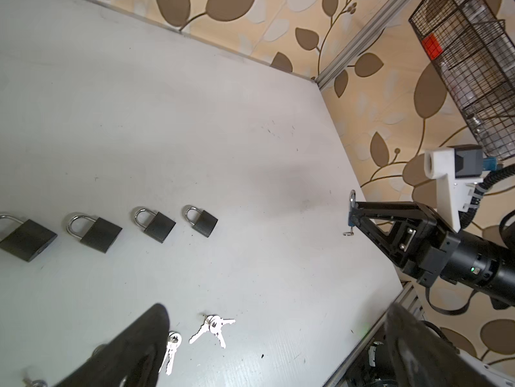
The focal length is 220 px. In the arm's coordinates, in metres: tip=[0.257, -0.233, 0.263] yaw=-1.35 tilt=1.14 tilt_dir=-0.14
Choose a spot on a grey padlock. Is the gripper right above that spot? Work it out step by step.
Grey padlock: at (204, 224)
Spot straight below the gripper: (151, 329)
Error right in the image ≈ 0.037 m
Error up in the image ≈ 0.133 m
Image right, in the arm's axes = (cos(yaw), sin(yaw)) = (cos(-1.35), sin(-1.35)) = (0.219, -0.976)
Image up, in the arm's axes = (-sin(yaw), cos(yaw)) = (0.976, 0.219)
Move = error right × image right + error up × image up = 0.037 × (0.219, -0.976) + 0.133 × (0.976, 0.219) = (0.138, -0.007) m
Target = tip + move = (0.257, -0.233) + (0.138, -0.007) = (0.395, -0.240) m
Length of the move = √(0.138² + (-0.007)²) = 0.138 m
Lined up (within 0.02 m)? 0.138 ≥ 0.02, so no
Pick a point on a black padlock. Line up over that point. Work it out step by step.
Black padlock: at (99, 237)
Spot straight below the gripper: (151, 329)
Error right in the image ≈ -0.083 m
Error up in the image ≈ 0.087 m
Image right, in the arm's axes = (cos(yaw), sin(yaw)) = (cos(-1.35), sin(-1.35)) = (0.219, -0.976)
Image up, in the arm's axes = (-sin(yaw), cos(yaw)) = (0.976, 0.219)
Move = error right × image right + error up × image up = -0.083 × (0.219, -0.976) + 0.087 × (0.976, 0.219) = (0.067, 0.100) m
Target = tip + move = (0.257, -0.233) + (0.067, 0.100) = (0.324, -0.133) m
Length of the move = √(0.067² + 0.100²) = 0.120 m
Lined up to begin with (within 0.02 m)? 0.120 ≥ 0.02, so no
